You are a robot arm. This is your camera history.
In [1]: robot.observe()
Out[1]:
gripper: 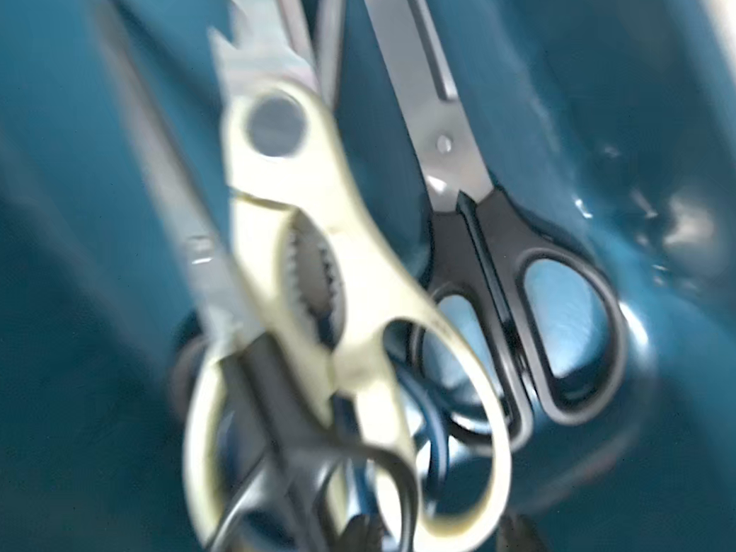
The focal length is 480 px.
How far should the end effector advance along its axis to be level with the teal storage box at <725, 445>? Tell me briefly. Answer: About 1.3 inches, forward only.
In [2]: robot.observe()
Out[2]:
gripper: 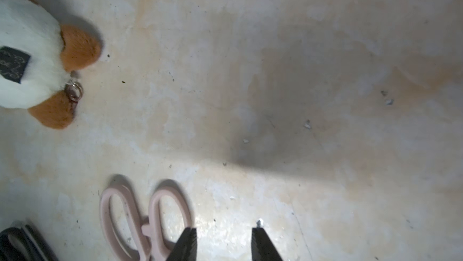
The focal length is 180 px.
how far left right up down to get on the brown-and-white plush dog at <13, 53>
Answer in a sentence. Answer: Move the gripper 5.1 inches to the left and 3.2 inches up.
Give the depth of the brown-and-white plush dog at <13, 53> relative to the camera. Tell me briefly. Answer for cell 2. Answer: Maybe 4.4 inches.
